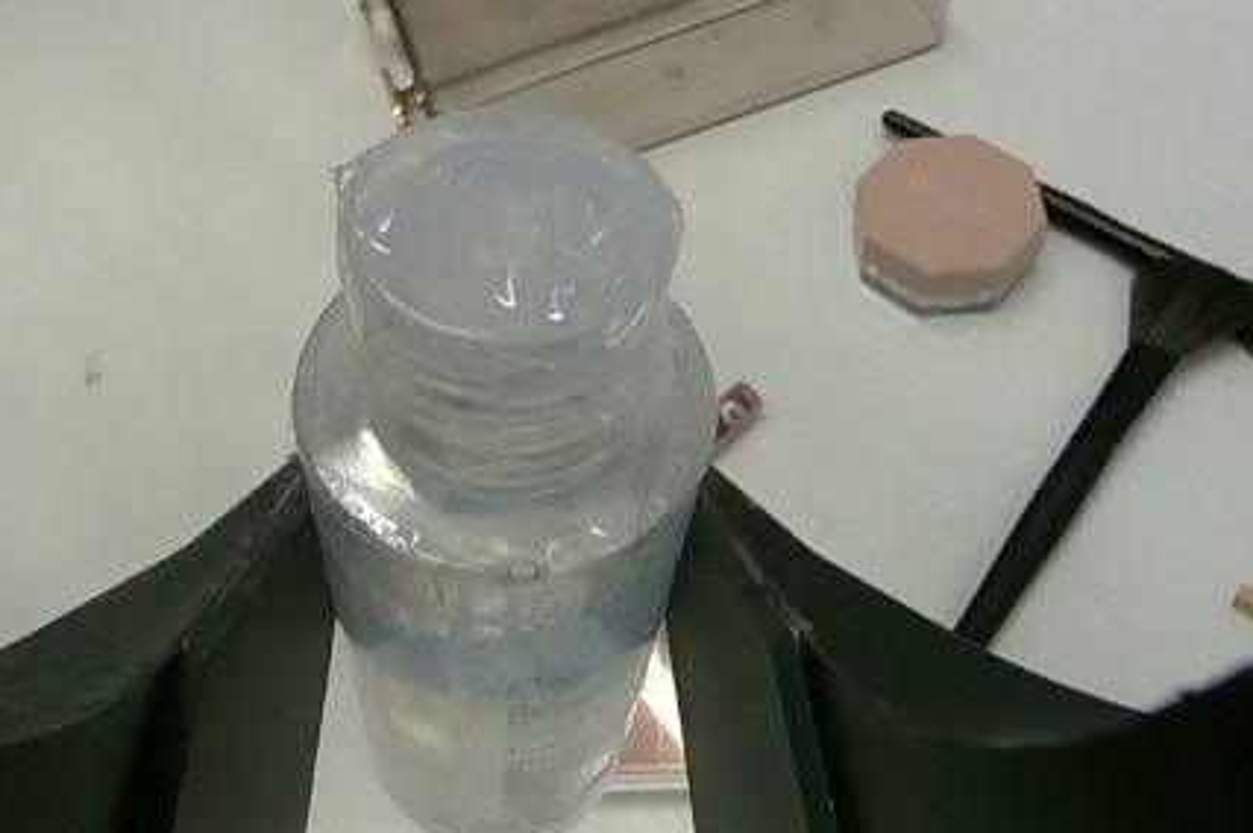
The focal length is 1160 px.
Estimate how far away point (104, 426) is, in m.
0.476
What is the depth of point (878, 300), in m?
0.435
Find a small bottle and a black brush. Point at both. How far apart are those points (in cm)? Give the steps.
Small bottle: at (503, 397), depth ≈ 9.2 cm
Black brush: at (1189, 309), depth ≈ 39.1 cm
Difference across the image ≈ 23.6 cm
Depth difference = 39.1 - 9.2 = 29.9 cm
Straight-line distance = sqrt(difference across the image^2 + depth difference^2) = sqrt(23.6^2 + 29.9^2) = 38.1 cm
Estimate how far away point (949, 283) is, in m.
0.410
